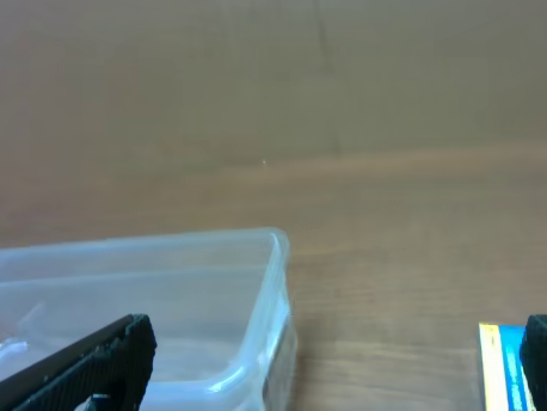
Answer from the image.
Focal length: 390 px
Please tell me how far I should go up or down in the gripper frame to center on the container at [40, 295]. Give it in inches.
down by 6.1
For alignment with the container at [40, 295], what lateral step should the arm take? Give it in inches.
left by 10.4
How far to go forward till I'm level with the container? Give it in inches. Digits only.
8.0
